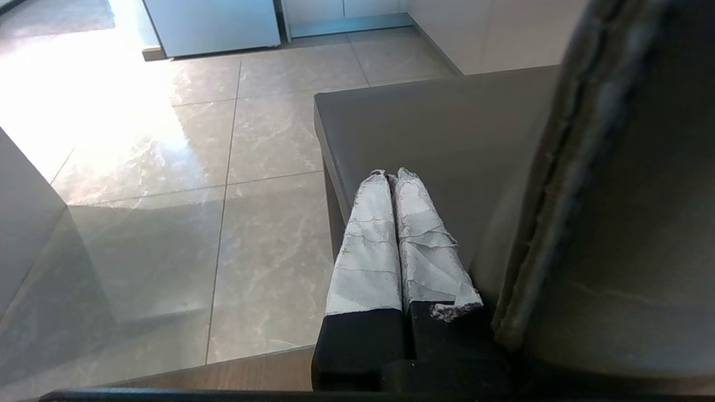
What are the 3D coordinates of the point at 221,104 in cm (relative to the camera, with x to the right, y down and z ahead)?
(-52.6, -37.1, 140.6)

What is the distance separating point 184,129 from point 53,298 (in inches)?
26.45

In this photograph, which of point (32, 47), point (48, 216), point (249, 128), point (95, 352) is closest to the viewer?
point (95, 352)

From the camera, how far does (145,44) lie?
1800mm

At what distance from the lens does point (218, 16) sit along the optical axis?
1793 millimetres

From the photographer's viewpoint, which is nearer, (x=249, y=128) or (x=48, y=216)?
(x=48, y=216)

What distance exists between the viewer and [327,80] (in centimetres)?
151.2

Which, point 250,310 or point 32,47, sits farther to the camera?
point 32,47

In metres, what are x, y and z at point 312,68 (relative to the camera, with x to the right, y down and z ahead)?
(-0.196, -0.576, 1.588)

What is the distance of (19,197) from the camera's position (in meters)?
0.935

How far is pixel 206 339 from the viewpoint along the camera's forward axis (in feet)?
2.567

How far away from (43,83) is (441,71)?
1679mm

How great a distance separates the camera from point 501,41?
1.010 m

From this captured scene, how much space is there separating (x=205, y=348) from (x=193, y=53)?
1.632 metres

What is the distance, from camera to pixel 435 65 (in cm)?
158.4

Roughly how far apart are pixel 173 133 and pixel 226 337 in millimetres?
813

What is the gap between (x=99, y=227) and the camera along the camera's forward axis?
39.28 inches

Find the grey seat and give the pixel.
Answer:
(447, 127)
